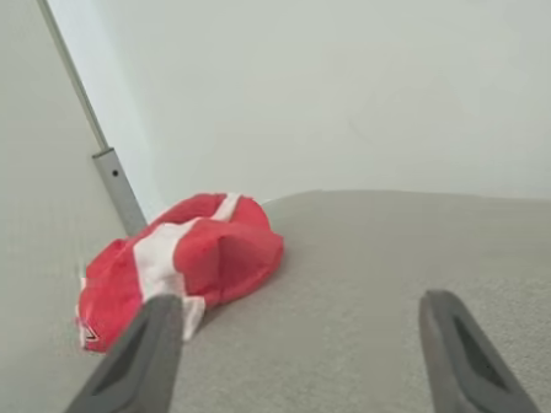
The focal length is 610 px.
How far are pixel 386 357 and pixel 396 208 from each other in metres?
0.23

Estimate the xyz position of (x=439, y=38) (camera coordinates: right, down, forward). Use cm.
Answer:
(18.3, -18.3, 67.8)

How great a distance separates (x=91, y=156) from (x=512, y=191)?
775 millimetres

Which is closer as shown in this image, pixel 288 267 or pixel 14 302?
pixel 288 267

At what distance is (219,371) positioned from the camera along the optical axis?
14.70 inches

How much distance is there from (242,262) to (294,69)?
479 millimetres

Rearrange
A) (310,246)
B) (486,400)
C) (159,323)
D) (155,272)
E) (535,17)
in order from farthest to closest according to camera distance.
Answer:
(535,17) > (310,246) > (155,272) > (159,323) > (486,400)

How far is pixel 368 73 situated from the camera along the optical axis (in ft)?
2.52

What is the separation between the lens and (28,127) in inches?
42.77

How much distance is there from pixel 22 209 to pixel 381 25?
68.8 cm

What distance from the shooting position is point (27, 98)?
1.09 meters

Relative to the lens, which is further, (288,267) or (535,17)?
(535,17)

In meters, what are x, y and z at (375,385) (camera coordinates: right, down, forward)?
(0.054, 0.094, 0.304)

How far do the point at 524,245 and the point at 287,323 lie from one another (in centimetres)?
16.8

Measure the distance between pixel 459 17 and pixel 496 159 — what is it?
0.16m

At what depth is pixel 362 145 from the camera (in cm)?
82.2

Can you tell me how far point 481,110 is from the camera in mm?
669

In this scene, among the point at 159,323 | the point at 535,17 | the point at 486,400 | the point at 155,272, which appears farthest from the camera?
the point at 535,17

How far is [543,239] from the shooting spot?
390mm

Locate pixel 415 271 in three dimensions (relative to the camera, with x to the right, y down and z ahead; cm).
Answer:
(9.7, 4.4, 40.4)

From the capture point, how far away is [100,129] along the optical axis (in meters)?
1.16

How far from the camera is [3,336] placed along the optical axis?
103.7cm
